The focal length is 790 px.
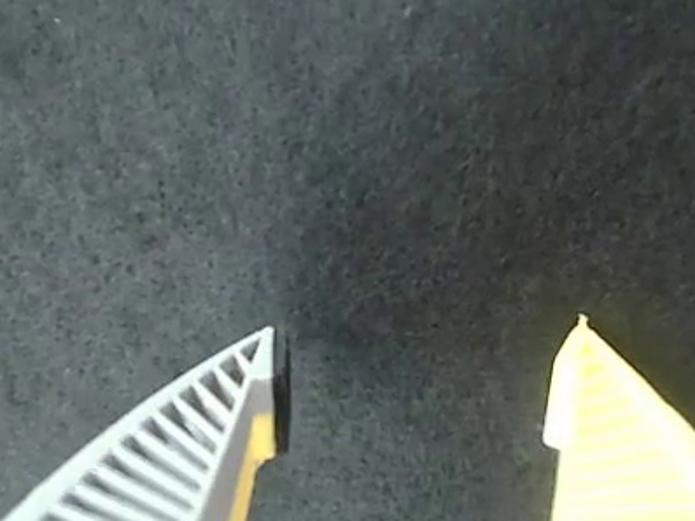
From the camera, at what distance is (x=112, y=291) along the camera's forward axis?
0.442 ft

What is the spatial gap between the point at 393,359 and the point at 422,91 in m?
0.043

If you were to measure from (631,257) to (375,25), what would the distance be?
0.051 m

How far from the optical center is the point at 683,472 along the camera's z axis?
0.091m

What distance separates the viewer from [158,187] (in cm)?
12.9

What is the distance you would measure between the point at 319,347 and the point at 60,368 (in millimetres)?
47

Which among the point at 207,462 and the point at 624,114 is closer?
the point at 207,462

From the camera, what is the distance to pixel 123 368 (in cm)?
13.8

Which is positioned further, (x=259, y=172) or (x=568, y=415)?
(x=259, y=172)

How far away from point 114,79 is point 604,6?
7.5 cm

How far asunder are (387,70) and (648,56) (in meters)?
0.037

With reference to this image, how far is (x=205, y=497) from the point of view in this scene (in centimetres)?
8.9

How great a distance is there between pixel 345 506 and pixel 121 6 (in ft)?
0.295

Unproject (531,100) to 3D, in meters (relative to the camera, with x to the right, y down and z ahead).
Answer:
(0.027, -0.023, 0.116)

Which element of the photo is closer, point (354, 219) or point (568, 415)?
point (568, 415)

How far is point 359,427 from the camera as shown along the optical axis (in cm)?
13.3

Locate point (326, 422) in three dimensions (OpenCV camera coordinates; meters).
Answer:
(-0.004, 0.027, 0.134)

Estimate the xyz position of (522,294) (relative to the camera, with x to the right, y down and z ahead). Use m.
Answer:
(0.027, 0.005, 0.123)

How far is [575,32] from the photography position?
0.370ft

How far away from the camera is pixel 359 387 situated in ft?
0.431

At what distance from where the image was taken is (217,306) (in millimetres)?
132
